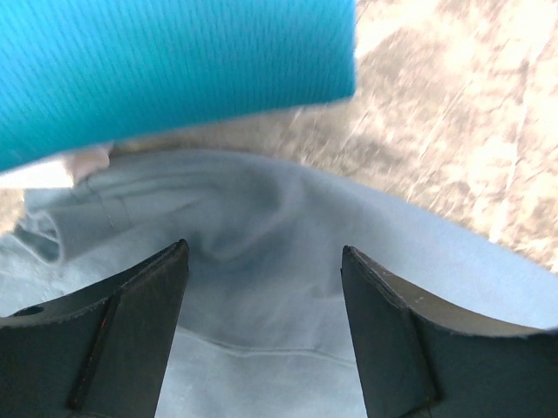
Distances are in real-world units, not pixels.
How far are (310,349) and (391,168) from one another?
104mm

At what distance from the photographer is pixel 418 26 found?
0.552ft

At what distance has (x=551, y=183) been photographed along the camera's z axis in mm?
209

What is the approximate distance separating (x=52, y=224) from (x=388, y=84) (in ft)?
0.55

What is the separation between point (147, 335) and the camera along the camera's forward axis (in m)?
0.10

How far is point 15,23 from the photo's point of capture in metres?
0.04

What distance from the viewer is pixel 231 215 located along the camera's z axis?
0.15 meters

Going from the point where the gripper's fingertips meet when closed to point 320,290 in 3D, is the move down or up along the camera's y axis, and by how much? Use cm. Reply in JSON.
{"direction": "down", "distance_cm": 2.2}

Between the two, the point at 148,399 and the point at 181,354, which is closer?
the point at 148,399

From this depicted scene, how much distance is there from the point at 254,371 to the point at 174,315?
64mm

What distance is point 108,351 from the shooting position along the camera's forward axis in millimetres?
82

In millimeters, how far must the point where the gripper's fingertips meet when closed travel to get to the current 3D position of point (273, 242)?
12

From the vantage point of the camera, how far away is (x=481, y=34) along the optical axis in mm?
178

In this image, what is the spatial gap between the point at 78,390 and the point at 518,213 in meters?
0.24

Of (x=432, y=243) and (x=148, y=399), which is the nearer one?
(x=148, y=399)

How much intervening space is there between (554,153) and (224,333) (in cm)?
22.0

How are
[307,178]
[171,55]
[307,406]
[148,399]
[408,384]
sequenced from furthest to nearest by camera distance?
[307,406], [307,178], [148,399], [408,384], [171,55]

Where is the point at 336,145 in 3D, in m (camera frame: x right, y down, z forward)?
(0.029, -0.032, 0.170)

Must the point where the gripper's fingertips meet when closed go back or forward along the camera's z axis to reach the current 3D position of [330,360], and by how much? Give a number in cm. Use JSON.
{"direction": "forward", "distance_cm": 3.1}

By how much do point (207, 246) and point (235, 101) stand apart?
0.342 feet

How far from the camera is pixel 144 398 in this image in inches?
4.05

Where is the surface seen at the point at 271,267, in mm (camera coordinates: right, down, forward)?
(-3, 27, 162)

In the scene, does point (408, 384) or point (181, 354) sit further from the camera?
point (181, 354)

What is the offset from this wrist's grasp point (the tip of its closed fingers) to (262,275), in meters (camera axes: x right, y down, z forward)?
(-0.001, 0.013, 0.013)

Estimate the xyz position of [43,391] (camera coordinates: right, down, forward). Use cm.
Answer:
(-4.3, 3.3, 6.2)

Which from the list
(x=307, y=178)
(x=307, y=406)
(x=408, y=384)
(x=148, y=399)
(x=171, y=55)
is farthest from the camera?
(x=307, y=406)

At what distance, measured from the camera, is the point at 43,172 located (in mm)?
122
